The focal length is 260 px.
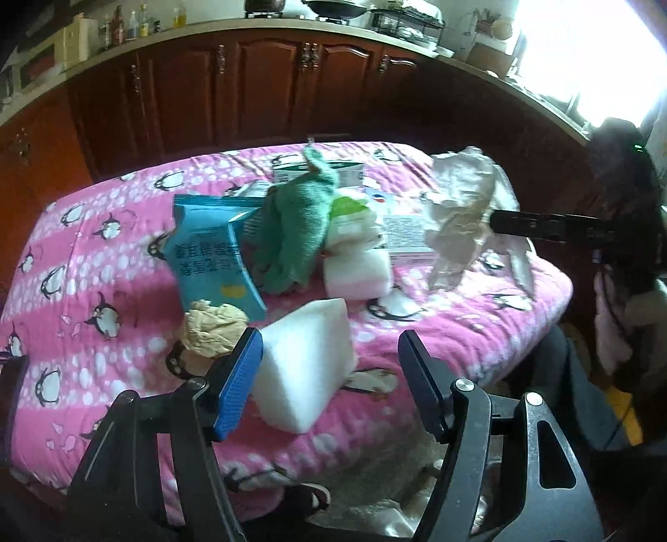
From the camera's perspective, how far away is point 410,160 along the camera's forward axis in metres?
0.45

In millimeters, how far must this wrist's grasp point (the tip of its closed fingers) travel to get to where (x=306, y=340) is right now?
13

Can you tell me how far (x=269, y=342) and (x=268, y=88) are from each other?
1.29m

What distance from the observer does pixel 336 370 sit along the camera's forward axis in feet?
0.50

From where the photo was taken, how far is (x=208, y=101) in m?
0.90

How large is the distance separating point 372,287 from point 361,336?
0.05 m

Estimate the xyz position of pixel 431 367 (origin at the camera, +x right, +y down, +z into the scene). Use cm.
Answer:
(3.8, 3.5, 8.7)

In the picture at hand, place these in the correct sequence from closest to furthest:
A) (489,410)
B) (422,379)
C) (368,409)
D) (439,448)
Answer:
(489,410)
(422,379)
(368,409)
(439,448)

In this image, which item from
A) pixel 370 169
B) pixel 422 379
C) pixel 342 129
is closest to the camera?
pixel 422 379

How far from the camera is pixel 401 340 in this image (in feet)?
0.38

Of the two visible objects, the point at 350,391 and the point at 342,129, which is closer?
the point at 350,391

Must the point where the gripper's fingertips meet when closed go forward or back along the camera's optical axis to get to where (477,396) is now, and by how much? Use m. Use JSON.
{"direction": "back", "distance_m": 0.065}

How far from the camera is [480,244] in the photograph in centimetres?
18.0

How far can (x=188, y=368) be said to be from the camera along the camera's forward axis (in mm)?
182

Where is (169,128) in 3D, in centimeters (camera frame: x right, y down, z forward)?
(-76.6, -69.1, 90.4)

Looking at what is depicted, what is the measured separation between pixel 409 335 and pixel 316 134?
57.41 inches

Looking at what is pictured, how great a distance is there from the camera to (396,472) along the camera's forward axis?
0.56 m

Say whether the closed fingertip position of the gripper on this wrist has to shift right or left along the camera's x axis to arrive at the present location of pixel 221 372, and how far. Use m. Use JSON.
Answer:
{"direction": "left", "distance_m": 0.039}

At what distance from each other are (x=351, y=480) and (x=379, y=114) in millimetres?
1747

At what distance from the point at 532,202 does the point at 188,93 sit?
1.69 meters

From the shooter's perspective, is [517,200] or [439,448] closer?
[439,448]

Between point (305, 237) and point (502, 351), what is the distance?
0.20 m

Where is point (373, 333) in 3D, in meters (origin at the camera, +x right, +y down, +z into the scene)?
(0.038, 0.054, 0.223)

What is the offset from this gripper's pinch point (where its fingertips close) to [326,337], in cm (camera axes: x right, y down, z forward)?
(-0.2, 0.3, 1.8)

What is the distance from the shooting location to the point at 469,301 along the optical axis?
0.814ft

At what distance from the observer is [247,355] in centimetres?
9.7

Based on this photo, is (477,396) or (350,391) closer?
(477,396)
